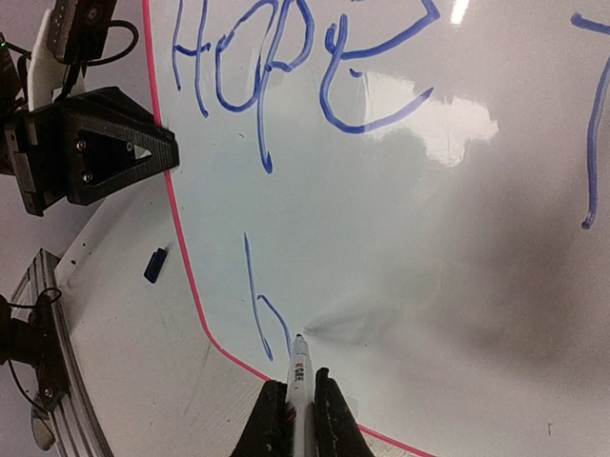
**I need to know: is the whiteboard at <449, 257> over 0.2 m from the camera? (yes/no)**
No.

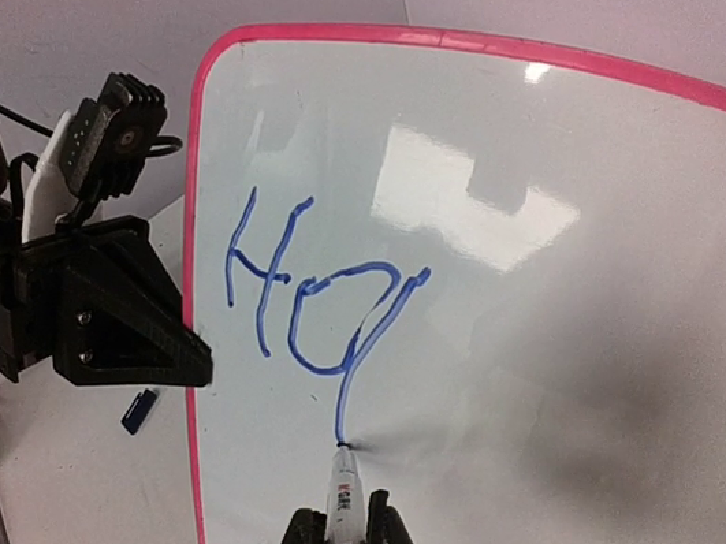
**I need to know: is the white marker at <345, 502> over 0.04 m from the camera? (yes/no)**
Yes.

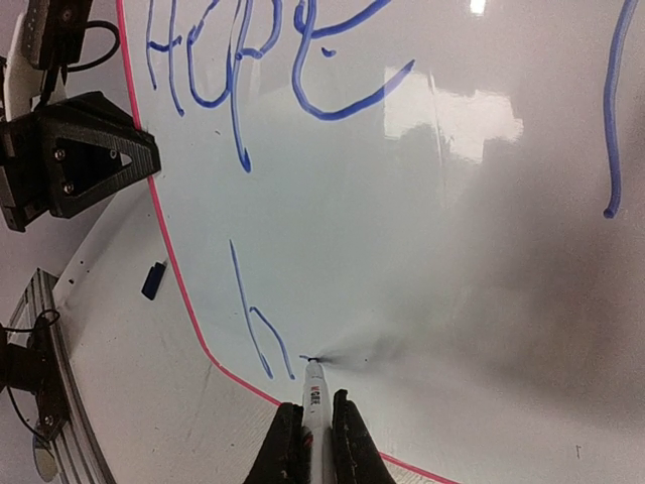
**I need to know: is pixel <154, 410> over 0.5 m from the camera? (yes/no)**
No.

